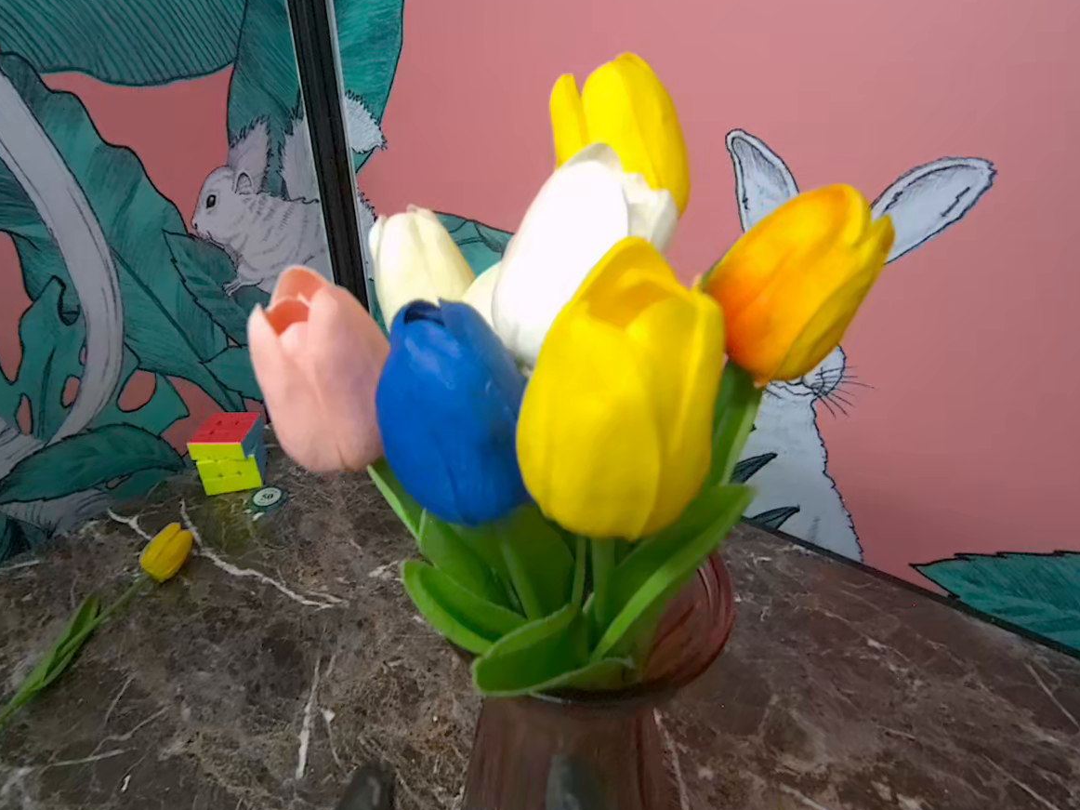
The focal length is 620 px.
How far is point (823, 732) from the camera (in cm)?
38.8
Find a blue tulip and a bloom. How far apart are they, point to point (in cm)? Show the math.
Blue tulip: pixel (450, 379), depth ≈ 11.2 cm
Bloom: pixel (617, 406), depth ≈ 8.6 cm
Gap in the image plane ≈ 2.4 cm
Depth gap = 11.2 - 8.6 = 2.6 cm
Total distance = sqrt(gap in the image plane^2 + depth gap^2) = sqrt(2.4^2 + 2.6^2) = 3.5 cm
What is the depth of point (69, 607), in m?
0.512
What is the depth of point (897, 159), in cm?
41.5
